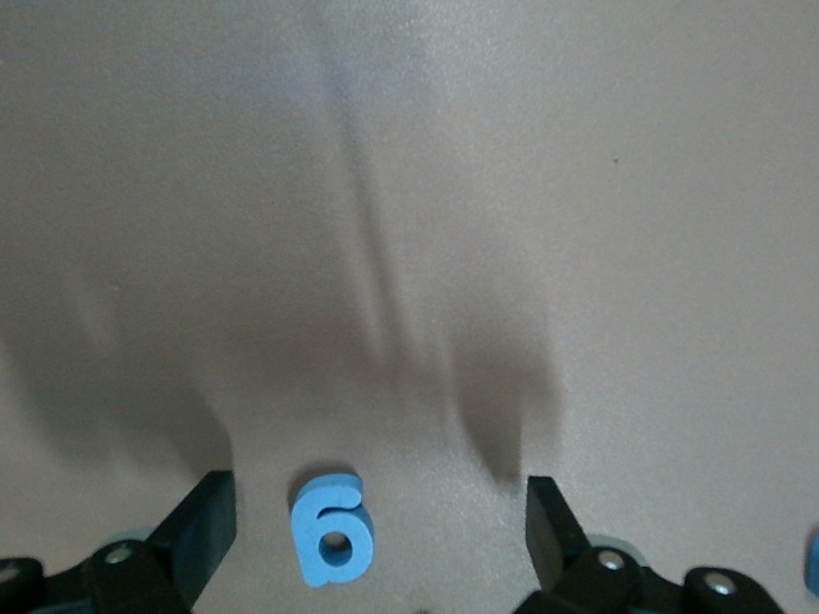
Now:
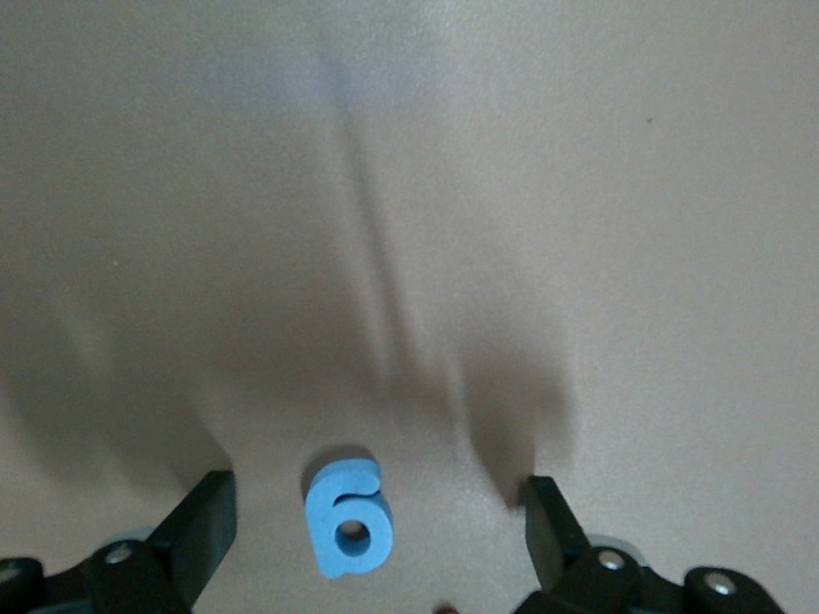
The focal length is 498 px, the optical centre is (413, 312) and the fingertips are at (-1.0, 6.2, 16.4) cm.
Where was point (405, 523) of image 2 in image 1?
[386, 535]
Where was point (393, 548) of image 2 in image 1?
[373, 559]
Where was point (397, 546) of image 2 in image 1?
[377, 558]
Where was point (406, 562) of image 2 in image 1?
[386, 572]
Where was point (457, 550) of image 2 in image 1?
[436, 560]
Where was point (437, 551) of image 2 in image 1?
[415, 562]
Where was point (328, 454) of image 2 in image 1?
[314, 470]
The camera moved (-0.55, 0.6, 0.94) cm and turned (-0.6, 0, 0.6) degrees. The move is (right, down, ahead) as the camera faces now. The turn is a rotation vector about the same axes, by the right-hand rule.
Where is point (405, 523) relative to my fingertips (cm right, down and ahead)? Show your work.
Same point in image 1: (386, 535)
Lens distortion: small
With the camera's turn undone = (386, 535) rotated by (0.6, 0, -0.6) degrees = (388, 529)
Disparity in x = 388 − 405 = -17 px
Pixels from centre = 388 − 413 = -25 px
Depth = (focal length × move right − pixels from centre × move ahead) ÷ disparity = (498 × (-0.55) − (-25) × 0.94) ÷ (-17) = (-273.9 − (-23.5)) ÷ (-17) = -250.4 ÷ (-17) = 14.7 cm
Right of the camera = (x − centre x) × depth ÷ focal length = (405 − 413) × 14.7 ÷ 498 = -0.2 cm
Down from the camera = (y − centre y) × depth ÷ focal length = (523 − 312) × 14.7 ÷ 498 = 6.2 cm
Offset = (right, down, depth) − fingertips = (-0.2, 6.2, 14.7) − (-1.0, 6.2, 16.4) = (0.8, 0.0, -1.7) cm
Would the fingertips close on that exact spot? yes
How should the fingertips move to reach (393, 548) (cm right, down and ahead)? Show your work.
Same point in image 1: (373, 559)
Lens distortion: small
With the camera's turn undone = (373, 559) rotated by (0.6, 0, -0.6) degrees = (376, 553)
Disparity in x = 376 − 393 = -17 px
Pixels from centre = 376 − 413 = -37 px
Depth = (focal length × move right − pixels from centre × move ahead) ÷ disparity = (498 × (-0.55) − (-37) × 0.94) ÷ (-17) = (-273.9 − (-34.78)) ÷ (-17) = -239.12 ÷ (-17) = 14.1 cm
Right of the camera = (x − centre x) × depth ÷ focal length = (393 − 413) × 14.1 ÷ 498 = -0.6 cm
Down from the camera = (y − centre y) × depth ÷ focal length = (548 − 312) × 14.1 ÷ 498 = 6.7 cm
Offset = (right, down, depth) − fingertips = (-0.6, 6.7, 14.1) − (-1.0, 6.2, 16.4) = (0.4, 0.5, -2.3) cm
Would the fingertips close on that exact spot? yes
